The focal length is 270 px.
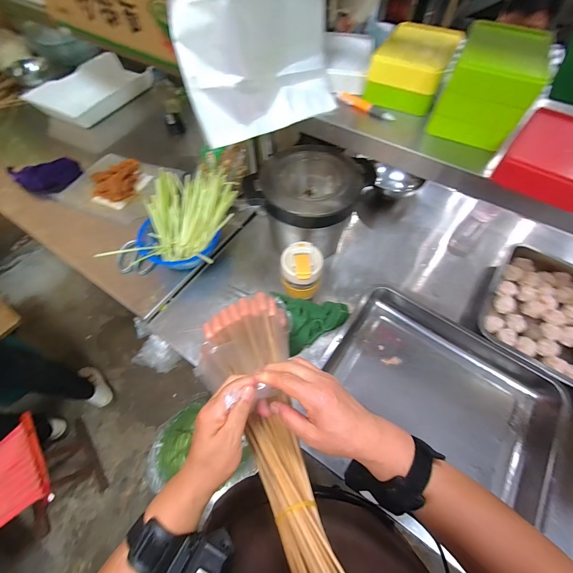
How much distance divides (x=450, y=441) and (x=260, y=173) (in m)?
0.630

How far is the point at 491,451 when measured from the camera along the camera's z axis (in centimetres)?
48.7

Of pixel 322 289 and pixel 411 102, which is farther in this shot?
pixel 322 289

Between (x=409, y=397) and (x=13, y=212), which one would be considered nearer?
(x=409, y=397)

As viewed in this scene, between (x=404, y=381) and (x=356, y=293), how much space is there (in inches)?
8.17

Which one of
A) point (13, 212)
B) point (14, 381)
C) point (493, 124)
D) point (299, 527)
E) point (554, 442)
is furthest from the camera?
point (14, 381)

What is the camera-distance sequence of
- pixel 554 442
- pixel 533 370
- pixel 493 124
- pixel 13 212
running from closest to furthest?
pixel 493 124 → pixel 554 442 → pixel 533 370 → pixel 13 212

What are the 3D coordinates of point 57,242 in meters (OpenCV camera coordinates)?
(-0.573, -0.109, 0.683)

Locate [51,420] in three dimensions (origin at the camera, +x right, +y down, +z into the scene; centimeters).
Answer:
(-97.8, 55.9, 113.9)

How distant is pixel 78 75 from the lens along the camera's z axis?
1.058m

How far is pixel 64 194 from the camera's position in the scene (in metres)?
0.780

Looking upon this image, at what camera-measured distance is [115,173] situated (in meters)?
0.776

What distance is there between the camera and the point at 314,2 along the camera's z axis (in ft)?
1.385

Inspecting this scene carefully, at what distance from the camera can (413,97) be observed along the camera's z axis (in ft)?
1.532

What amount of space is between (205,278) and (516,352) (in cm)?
66.0

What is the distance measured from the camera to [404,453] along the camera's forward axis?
0.928 ft

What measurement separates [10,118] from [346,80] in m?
1.333

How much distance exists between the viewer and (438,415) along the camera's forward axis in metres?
0.519

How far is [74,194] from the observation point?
0.784 meters

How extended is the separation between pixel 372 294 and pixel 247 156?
442 millimetres

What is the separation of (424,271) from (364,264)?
0.154 metres

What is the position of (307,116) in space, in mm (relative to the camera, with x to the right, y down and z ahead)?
(38, -302, 488)

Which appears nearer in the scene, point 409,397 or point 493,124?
point 493,124
